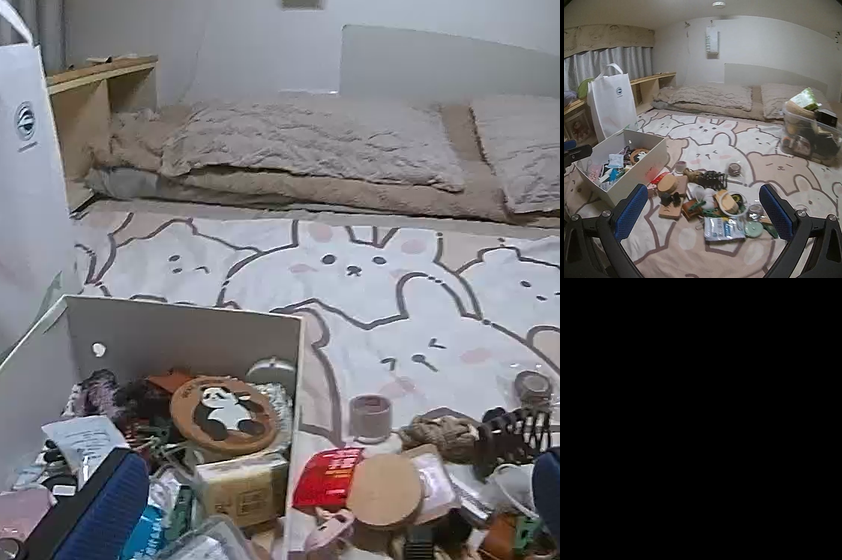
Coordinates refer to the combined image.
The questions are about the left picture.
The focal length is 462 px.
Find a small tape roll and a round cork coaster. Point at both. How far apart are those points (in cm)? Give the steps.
Small tape roll: pixel (369, 415), depth ≈ 45.0 cm
Round cork coaster: pixel (387, 490), depth ≈ 36.3 cm
Offset across the image ≈ 4.8 cm
Depth offset = 45.0 − 36.3 = 8.7 cm
Straight-line distance = √(offset across the image² + depth offset²) = √(4.8² + 8.7²) = 9.9 cm
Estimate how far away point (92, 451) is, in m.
0.33
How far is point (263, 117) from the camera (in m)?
0.95
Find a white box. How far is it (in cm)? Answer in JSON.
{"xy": [192, 324], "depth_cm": 44.7}
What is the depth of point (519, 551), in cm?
31.5
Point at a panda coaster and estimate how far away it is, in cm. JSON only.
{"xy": [225, 411], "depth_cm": 38.9}
